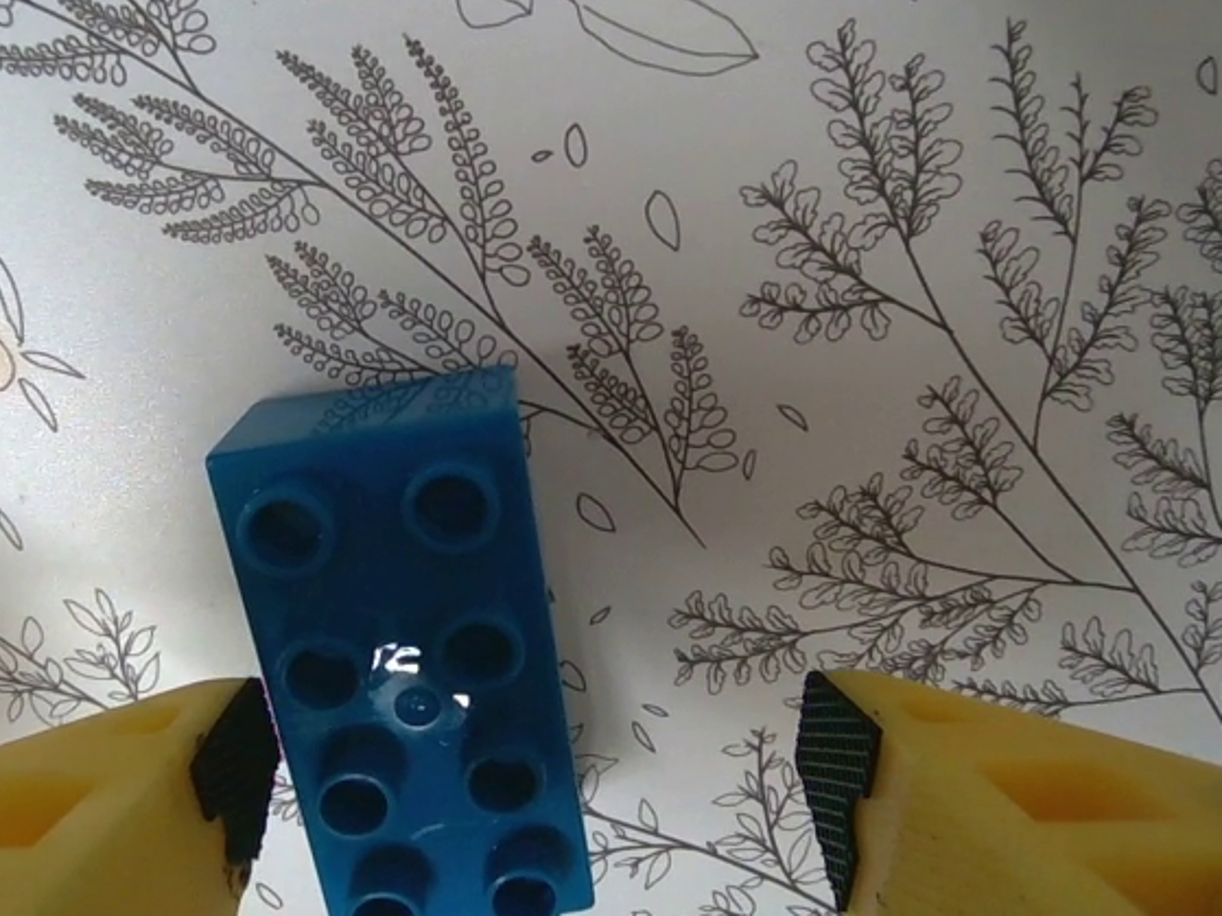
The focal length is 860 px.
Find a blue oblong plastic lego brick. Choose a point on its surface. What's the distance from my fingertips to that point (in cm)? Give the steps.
Where the fingertips would meet: pixel (539, 715), depth: about 9.3 cm
Blue oblong plastic lego brick: pixel (396, 632), depth: about 8.9 cm
Ahead = object depth - fingertip depth = 8.9 - 9.3 = -0.4 cm
Right of the fingertips: about -1.5 cm
Down from the fingertips: about -1.0 cm
Distance = sqrt(ahead^2 + right^2 + down^2) = sqrt((-0.4)^2 + (-1.5)^2 + (-1.0)^2) = 1.8 cm
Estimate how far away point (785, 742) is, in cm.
11.8
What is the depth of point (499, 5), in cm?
9.1
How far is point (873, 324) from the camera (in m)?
0.10
